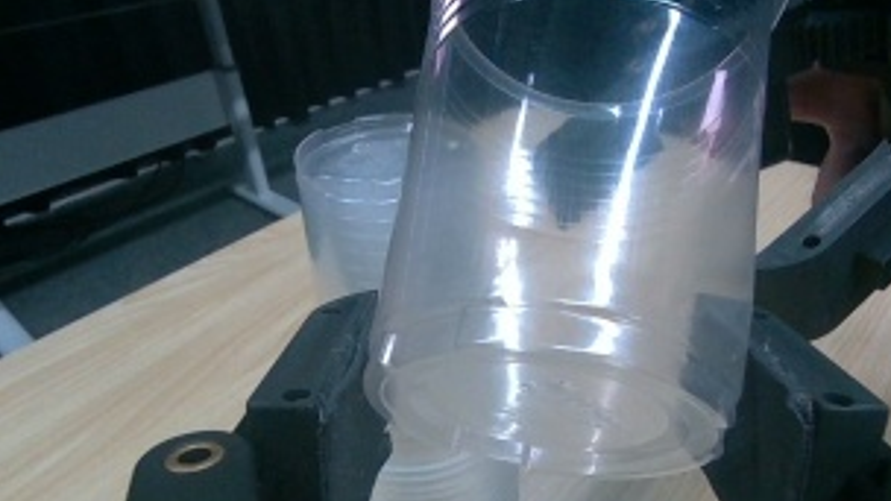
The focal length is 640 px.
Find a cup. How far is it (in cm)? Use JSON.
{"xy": [561, 329], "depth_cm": 7.3}
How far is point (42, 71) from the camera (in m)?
1.558
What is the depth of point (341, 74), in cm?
251.1
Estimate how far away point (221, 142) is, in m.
2.222
